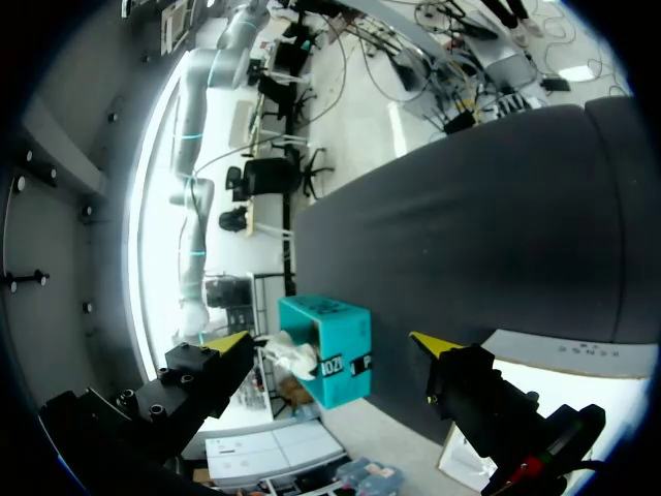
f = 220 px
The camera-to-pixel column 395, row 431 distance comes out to 1.42 meters.
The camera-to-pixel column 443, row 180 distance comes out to 0.37 meters.
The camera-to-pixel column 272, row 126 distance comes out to 3.31 meters.
